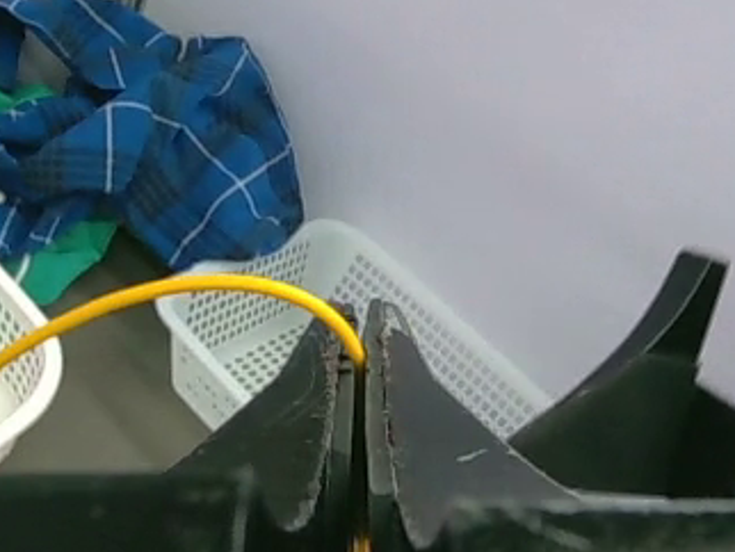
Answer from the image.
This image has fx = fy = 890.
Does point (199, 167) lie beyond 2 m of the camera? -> no
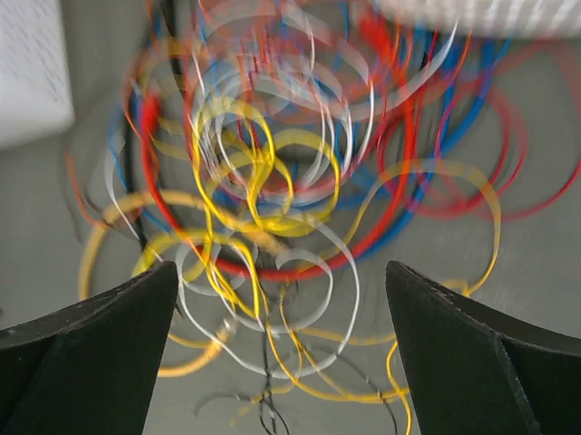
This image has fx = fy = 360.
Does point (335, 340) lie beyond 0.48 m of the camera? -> no
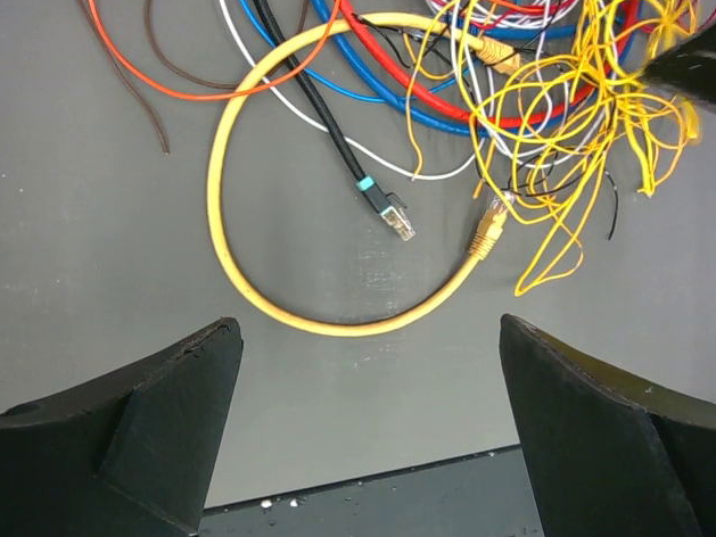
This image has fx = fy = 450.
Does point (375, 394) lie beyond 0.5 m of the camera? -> no
